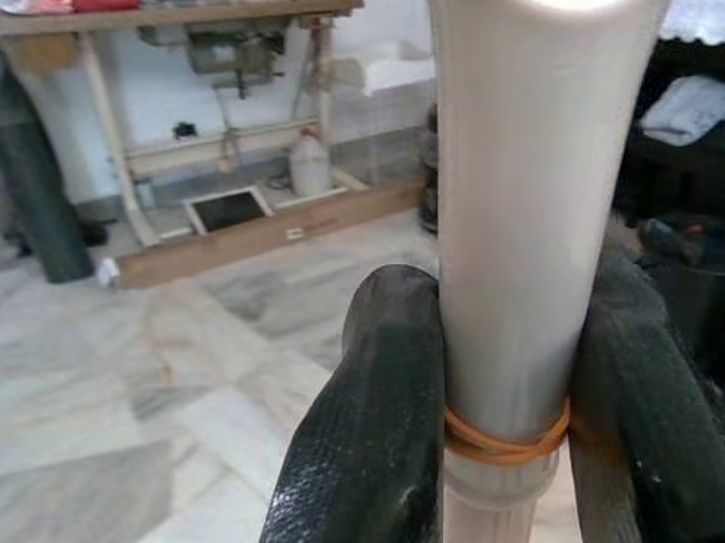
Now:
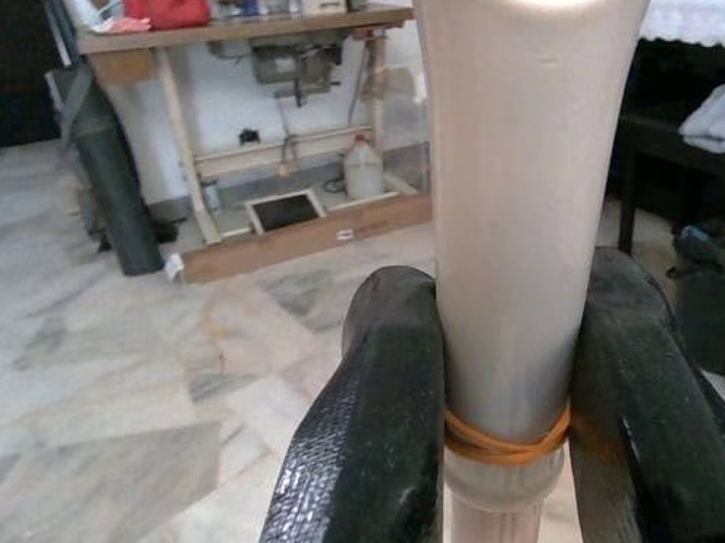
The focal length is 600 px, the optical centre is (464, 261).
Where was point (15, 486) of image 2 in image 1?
out of view
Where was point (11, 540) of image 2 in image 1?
out of view
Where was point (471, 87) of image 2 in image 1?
moved
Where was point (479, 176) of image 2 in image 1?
moved
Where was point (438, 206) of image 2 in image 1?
moved
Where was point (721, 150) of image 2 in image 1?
[681, 143]
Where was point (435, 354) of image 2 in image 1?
on the gripper
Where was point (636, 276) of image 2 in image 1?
on the gripper
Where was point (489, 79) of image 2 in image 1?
moved
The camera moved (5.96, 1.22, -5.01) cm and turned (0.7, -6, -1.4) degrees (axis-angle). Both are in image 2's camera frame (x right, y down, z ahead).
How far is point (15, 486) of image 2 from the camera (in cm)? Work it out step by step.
Match in image 1: out of view, so can't triangulate
Estimated depth ≈ 114.2 cm
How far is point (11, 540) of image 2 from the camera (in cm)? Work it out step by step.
Match in image 1: out of view, so can't triangulate
Estimated depth ≈ 104.2 cm
